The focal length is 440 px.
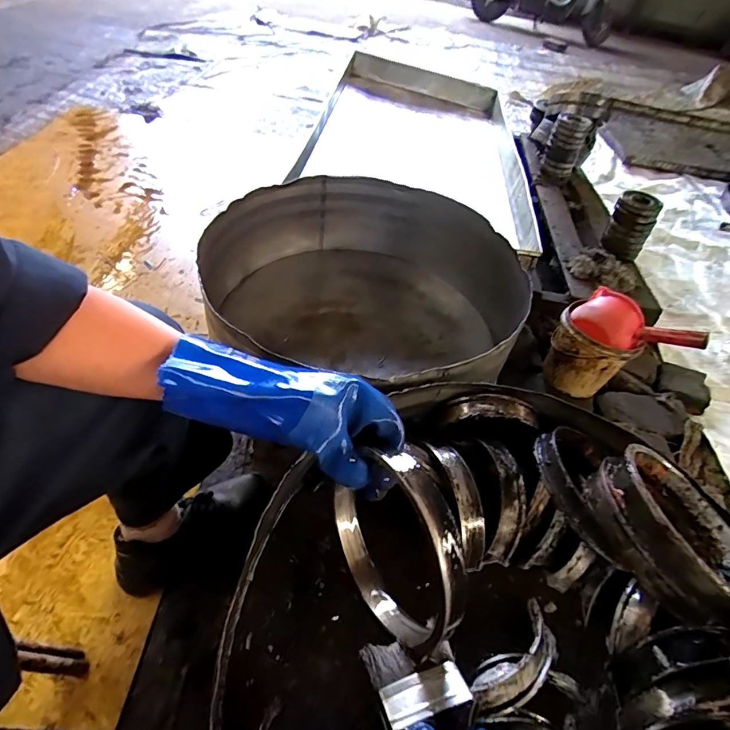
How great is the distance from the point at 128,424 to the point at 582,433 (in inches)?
22.38

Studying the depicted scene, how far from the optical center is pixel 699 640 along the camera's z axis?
1.396 feet

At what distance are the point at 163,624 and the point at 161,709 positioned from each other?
0.354ft

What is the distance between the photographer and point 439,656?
0.364 meters

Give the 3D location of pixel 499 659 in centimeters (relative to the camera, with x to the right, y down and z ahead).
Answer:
(13.5, 29.5, 43.7)

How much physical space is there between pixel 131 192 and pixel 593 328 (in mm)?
1584

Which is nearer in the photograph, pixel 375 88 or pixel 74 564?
pixel 74 564

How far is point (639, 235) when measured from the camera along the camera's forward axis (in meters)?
1.252

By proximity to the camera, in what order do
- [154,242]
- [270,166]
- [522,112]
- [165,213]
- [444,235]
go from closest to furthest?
[444,235] < [154,242] < [165,213] < [270,166] < [522,112]

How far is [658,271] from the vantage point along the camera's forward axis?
4.879 feet

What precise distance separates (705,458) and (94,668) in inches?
48.95

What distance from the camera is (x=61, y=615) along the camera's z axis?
2.272 feet

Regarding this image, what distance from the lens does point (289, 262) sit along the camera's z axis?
110.7cm

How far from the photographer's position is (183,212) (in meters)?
1.557

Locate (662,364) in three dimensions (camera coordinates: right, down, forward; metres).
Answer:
(0.789, -0.002, 1.157)

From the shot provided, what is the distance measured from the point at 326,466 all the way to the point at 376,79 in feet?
7.305

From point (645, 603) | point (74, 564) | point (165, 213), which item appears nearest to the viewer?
point (645, 603)

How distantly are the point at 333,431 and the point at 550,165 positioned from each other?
1.568 metres

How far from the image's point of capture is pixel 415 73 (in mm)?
2049

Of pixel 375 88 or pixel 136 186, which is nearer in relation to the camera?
pixel 136 186

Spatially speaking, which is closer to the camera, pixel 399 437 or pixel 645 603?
pixel 399 437

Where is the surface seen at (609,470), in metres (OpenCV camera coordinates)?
(0.263, 0.114, 0.470)

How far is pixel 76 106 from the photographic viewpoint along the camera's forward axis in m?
1.906
